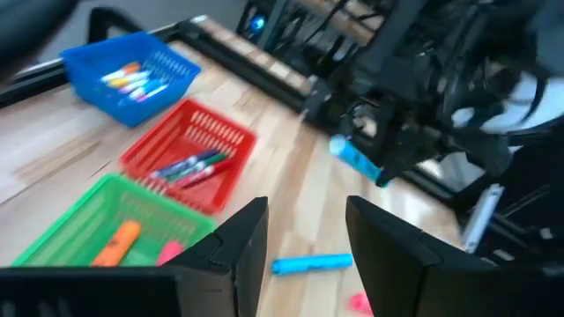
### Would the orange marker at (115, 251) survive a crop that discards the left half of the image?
no

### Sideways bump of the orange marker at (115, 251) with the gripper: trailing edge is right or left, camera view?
right

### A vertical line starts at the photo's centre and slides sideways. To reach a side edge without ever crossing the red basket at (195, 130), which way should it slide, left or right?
right

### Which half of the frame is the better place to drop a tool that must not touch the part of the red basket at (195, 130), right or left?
right

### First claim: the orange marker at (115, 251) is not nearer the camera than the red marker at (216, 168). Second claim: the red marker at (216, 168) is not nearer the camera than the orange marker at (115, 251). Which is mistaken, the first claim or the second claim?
the first claim

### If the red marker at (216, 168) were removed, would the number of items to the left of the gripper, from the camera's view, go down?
yes

